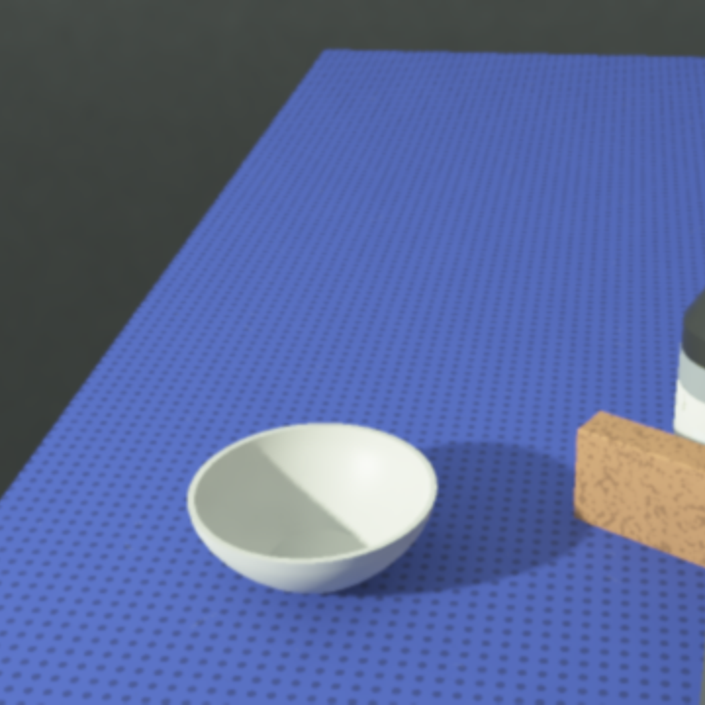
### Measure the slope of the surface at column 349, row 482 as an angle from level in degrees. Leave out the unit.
48

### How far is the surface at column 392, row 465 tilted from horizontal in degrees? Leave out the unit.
63

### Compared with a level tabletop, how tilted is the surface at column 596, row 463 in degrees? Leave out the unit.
90

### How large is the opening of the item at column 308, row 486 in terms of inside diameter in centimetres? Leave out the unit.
10.8

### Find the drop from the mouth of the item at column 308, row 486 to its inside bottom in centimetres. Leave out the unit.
4.0

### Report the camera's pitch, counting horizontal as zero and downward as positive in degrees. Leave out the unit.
28

